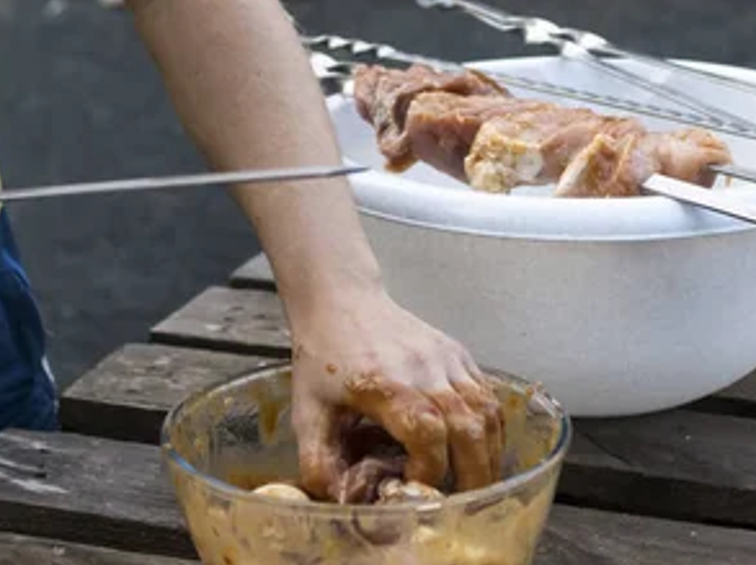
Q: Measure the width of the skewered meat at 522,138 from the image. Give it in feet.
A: 0.2 feet.
